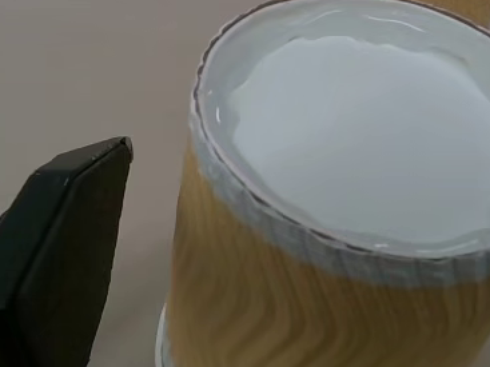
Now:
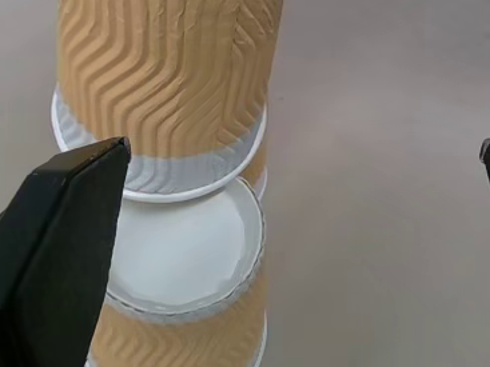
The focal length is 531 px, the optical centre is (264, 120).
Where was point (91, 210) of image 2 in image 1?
on the gripper
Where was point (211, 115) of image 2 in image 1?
moved
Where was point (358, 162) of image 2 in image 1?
out of view
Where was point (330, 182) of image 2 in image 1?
out of view
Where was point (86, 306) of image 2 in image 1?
on the gripper
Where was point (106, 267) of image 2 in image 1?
on the gripper
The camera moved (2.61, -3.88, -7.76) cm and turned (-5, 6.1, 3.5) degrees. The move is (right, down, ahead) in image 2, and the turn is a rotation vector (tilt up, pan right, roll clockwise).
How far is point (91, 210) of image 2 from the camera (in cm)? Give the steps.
Same point in image 1: it moves with the camera, so can't triangulate
Depth by eye ~ 8.3 cm
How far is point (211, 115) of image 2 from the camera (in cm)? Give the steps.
Same point in image 1: it moved, so can't triangulate
Depth by eye ~ 13.7 cm
